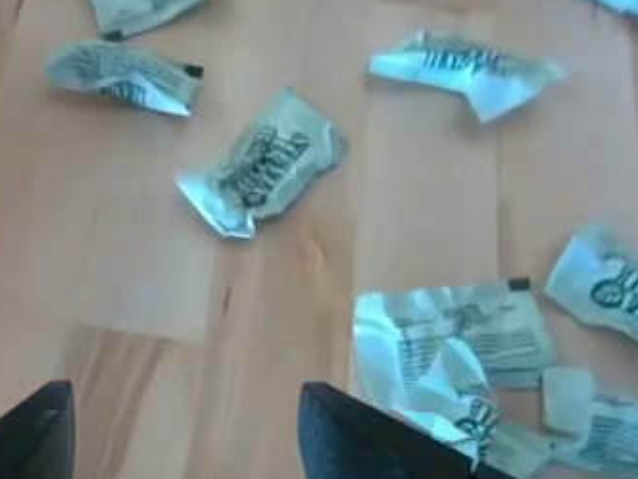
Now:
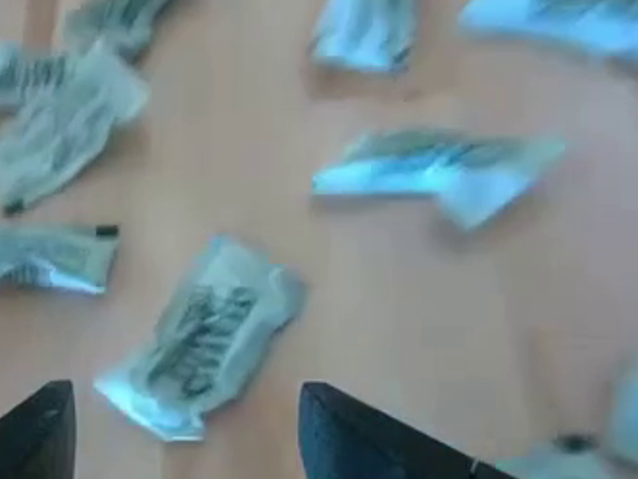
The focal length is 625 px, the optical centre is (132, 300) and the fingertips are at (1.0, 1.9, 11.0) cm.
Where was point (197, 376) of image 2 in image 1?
[254, 193]
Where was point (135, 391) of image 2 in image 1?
[208, 191]
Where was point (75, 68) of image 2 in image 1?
out of view
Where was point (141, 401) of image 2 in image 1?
[211, 200]
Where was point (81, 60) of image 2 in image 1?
out of view
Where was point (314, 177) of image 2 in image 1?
[370, 60]
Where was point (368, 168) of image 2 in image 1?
[415, 61]
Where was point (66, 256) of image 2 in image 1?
[164, 80]
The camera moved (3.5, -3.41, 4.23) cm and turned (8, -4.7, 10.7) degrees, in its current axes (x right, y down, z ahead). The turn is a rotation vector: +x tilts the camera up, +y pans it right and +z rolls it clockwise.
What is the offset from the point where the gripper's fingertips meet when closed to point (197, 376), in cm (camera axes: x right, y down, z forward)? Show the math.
Match in image 1: (254, 193)
Lens distortion: small
Corrected for the turn = (254, 193) rotated by (-8, 4.7, -10.7) degrees = (291, 254)
Disparity in y = 254 - 376 = -122 px
Pixels from centre = 254 - 300 = -46 px
Depth = (focal length × move down - pixels from centre × move ahead) / disparity = (625 × (-3.41) - (-46) × 4.23) / (-122) = (-2131.25 - (-194.58)) / (-122) = -1936.67 / (-122) = 15.9 cm
Right of the camera = (x - centre x) × depth / focal length = (197 - 132) × 15.9 / 625 = 1.7 cm
Down from the camera = (y - centre y) × depth / focal length = (376 - 300) × 15.9 / 625 = 1.9 cm
From the fingertips = (right, down, depth) - fingertips = (1.7, 1.9, 15.9) - (1.0, 1.9, 11.0) = (0.7, 0.0, 4.9) cm
Between the fingers? no
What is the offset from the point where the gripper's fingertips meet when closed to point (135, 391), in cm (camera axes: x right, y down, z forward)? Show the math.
Match in image 1: (208, 191)
Lens distortion: small
Corrected for the turn = (208, 191) rotated by (-8, 4.7, -10.7) degrees = (245, 261)
Disparity in y = 261 - 391 = -130 px
Pixels from centre = 261 - 300 = -39 px
Depth = (focal length × move down - pixels from centre × move ahead) / disparity = (625 × (-3.41) - (-39) × 4.23) / (-130) = (-2131.25 - (-164.97)) / (-130) = -1966.28 / (-130) = 15.1 cm
Right of the camera = (x - centre x) × depth / focal length = (135 - 132) × 15.1 / 625 = 0.1 cm
Down from the camera = (y - centre y) × depth / focal length = (391 - 300) × 15.1 / 625 = 2.2 cm
From the fingertips = (right, down, depth) - fingertips = (0.1, 2.2, 15.1) - (1.0, 1.9, 11.0) = (-0.9, 0.3, 4.1) cm
Between the fingers? no
